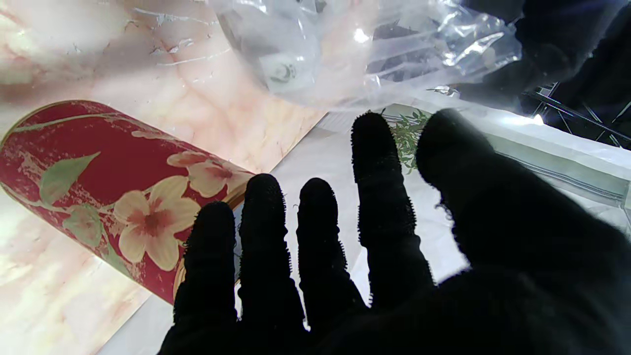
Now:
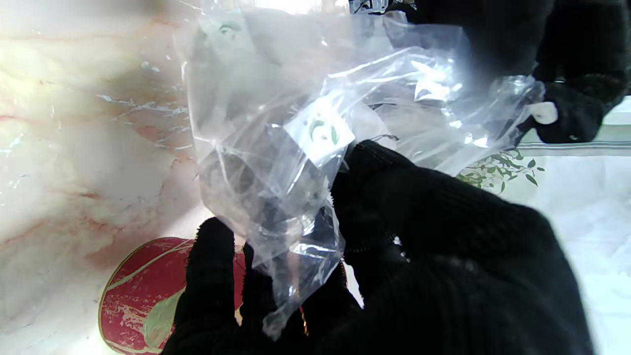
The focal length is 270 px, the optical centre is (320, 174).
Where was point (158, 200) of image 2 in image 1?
[99, 58]
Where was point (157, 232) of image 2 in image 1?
[90, 93]
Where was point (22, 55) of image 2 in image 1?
out of view
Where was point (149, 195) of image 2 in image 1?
[88, 49]
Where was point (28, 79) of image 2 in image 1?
out of view
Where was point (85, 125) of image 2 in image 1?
out of view
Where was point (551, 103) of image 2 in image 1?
moved
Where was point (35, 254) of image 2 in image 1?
out of view
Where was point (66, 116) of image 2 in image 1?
out of view
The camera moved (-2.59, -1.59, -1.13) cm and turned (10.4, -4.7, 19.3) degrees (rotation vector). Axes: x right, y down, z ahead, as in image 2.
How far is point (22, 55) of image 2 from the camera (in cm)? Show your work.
Match in image 1: out of view, so can't triangulate
Estimated depth ≈ 16.9 cm
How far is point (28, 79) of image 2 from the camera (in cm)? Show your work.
Match in image 1: out of view, so can't triangulate
Estimated depth ≈ 17.2 cm
